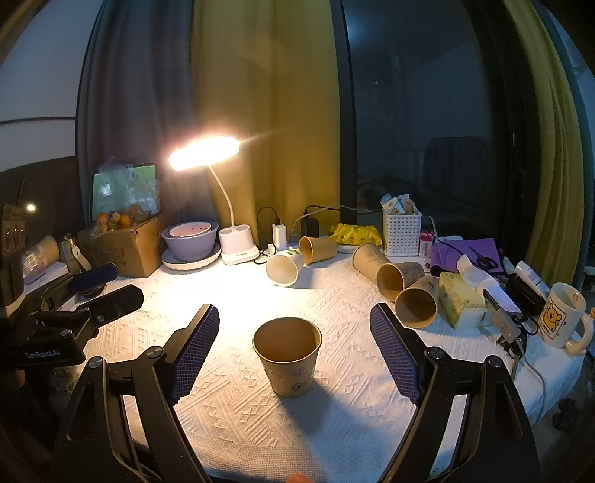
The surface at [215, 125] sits 19.9 inches from the camera.
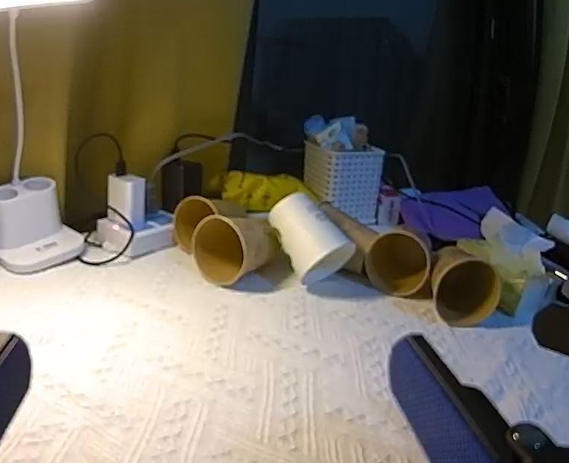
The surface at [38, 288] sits 15.6 inches from the camera.
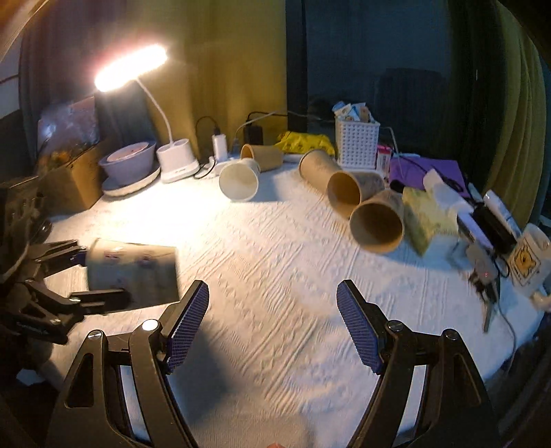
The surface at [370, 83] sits 20.8 inches from the camera.
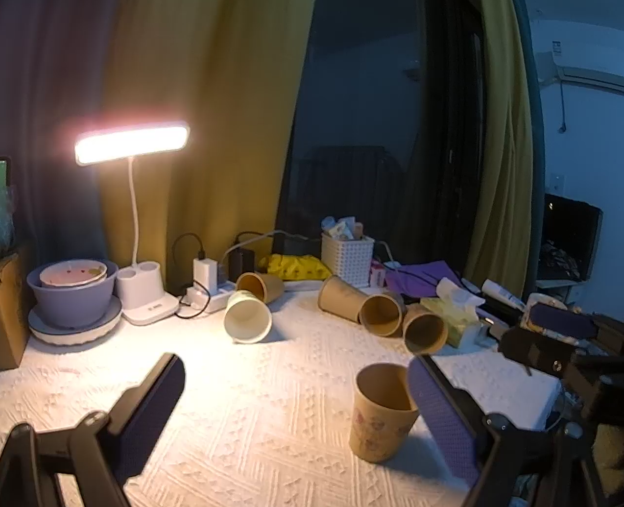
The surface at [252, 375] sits 14.1 inches from the camera.
